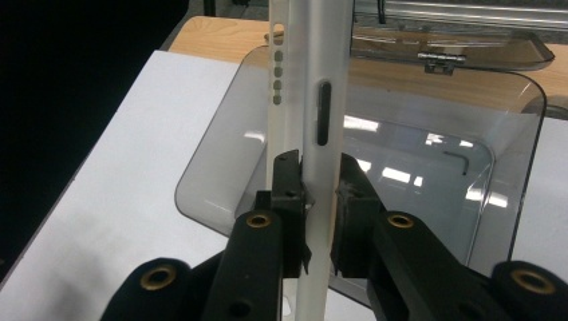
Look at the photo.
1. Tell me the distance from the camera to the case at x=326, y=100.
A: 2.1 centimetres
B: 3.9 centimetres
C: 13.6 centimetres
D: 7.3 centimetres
D: 7.3 centimetres
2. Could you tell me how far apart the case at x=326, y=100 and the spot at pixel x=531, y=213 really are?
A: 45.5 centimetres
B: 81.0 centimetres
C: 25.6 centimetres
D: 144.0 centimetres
C: 25.6 centimetres
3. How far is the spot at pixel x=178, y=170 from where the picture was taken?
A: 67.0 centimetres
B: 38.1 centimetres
B: 38.1 centimetres
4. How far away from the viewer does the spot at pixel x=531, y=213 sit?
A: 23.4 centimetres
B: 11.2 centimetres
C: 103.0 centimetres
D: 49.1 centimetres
A: 23.4 centimetres
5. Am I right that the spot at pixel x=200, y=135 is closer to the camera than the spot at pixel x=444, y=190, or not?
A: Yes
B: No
B: No
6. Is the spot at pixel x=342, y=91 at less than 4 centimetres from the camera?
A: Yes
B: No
B: No
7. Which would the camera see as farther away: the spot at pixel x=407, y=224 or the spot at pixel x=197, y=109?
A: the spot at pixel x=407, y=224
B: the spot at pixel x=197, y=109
B: the spot at pixel x=197, y=109
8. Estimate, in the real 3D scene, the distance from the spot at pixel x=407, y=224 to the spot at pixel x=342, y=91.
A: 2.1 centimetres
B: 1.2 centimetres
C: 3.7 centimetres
C: 3.7 centimetres
